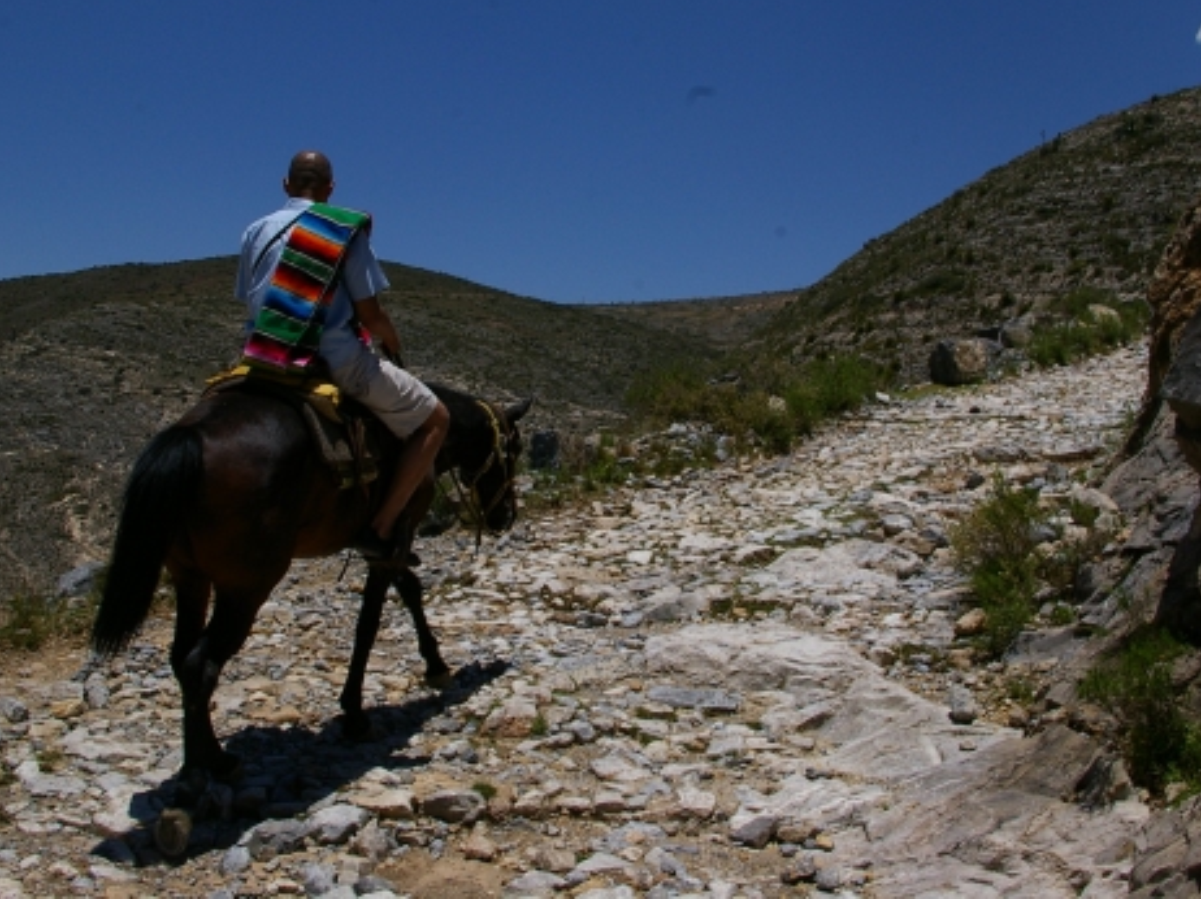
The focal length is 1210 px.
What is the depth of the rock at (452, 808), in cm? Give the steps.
Edges: (419, 806), (486, 806)
Real size: about 25.6 cm
Size in the image = 486 - 419 = 67 px
Depth = focal length * real size / size in the image = 1210 * 25.6 / 67 = 462.3 cm
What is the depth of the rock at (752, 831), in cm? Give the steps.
Edges: (729, 829), (778, 829)
Real size: about 17.6 cm
Size in the image = 778 - 729 = 49 px
Depth = focal length * real size / size in the image = 1210 * 17.6 / 49 = 434.6 cm
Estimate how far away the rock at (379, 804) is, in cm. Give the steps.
Edges: (351, 802), (413, 802)
Real size: about 24.0 cm
Size in the image = 413 - 351 = 62 px
Depth = focal length * real size / size in the image = 1210 * 24.0 / 62 = 468.4 cm
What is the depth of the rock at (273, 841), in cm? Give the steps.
Edges: (238, 844), (308, 827)
Real size: about 26.7 cm
Size in the image = sqrt((308 - 238)^2 + (844 - 827)^2) = 72 px
Depth = focal length * real size / size in the image = 1210 * 26.7 / 72 = 448.7 cm
